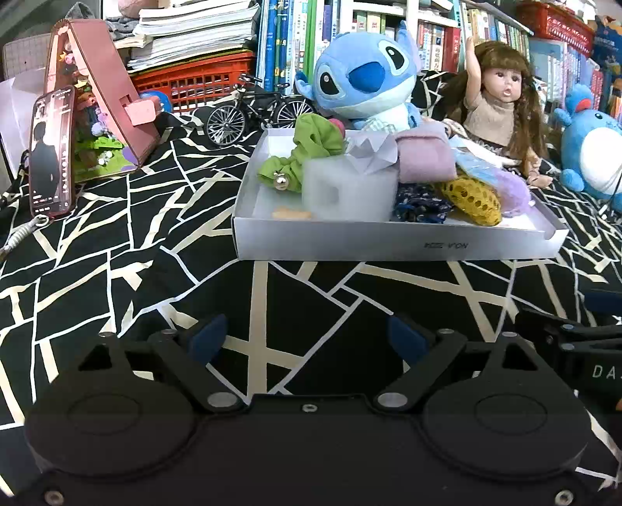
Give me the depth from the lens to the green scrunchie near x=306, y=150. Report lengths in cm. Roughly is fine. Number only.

23

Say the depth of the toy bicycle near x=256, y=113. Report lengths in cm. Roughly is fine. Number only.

40

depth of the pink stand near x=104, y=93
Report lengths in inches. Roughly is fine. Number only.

10

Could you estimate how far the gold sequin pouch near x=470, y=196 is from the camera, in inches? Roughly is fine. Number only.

8

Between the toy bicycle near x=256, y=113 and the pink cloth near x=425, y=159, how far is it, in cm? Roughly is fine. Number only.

29

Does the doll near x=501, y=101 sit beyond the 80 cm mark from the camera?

No.

